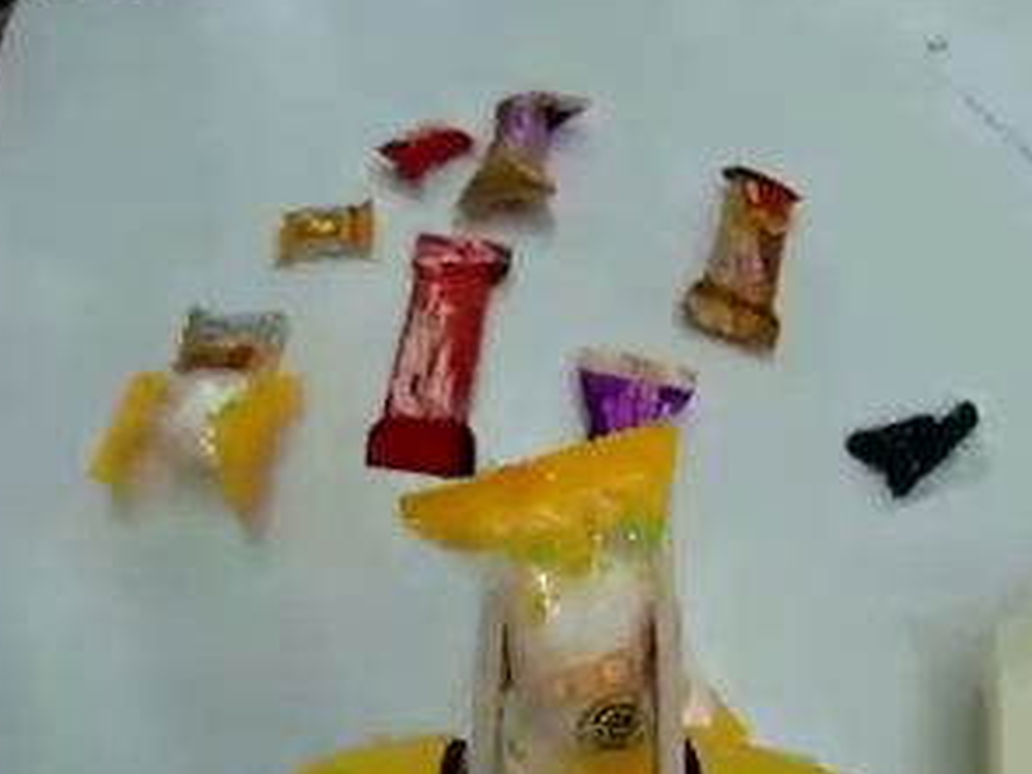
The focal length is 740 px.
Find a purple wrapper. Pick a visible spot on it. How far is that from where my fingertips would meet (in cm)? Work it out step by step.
Where the fingertips would meet: pixel (634, 701), depth ≈ 12.8 cm
Purple wrapper: pixel (634, 390), depth ≈ 23.9 cm
Forward = object depth - fingertip depth = 23.9 - 12.8 = 11.1 cm
Right of the fingertips ≈ 0.9 cm
Down from the fingertips ≈ -5.8 cm
Total distance = √(forward² + right² + down²) = √(11.1² + 0.9² + (-5.8)²) = 12.6 cm
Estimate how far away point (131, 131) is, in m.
0.341
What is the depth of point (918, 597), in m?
0.217
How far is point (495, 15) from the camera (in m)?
0.390
